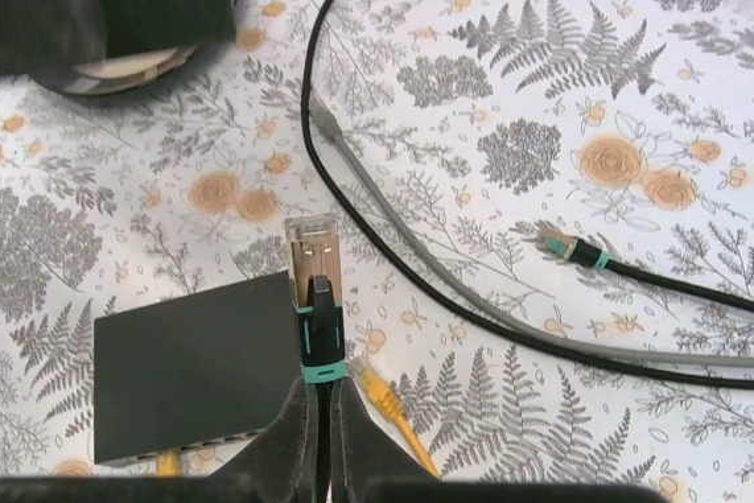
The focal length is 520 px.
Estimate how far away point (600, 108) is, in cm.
36.6
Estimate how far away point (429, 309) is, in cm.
33.8
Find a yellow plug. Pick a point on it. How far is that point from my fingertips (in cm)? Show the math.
Where the fingertips would meet: pixel (327, 389), depth ≈ 14.9 cm
Yellow plug: pixel (377, 388), depth ≈ 31.3 cm
Ahead = object depth − fingertip depth = 31.3 − 14.9 = 16.4 cm
Right of the fingertips ≈ 2.8 cm
Down from the fingertips ≈ 2.1 cm
Distance = √(ahead² + right² + down²) = √(16.4² + 2.8² + 2.1²) = 16.8 cm
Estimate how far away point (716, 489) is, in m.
0.272
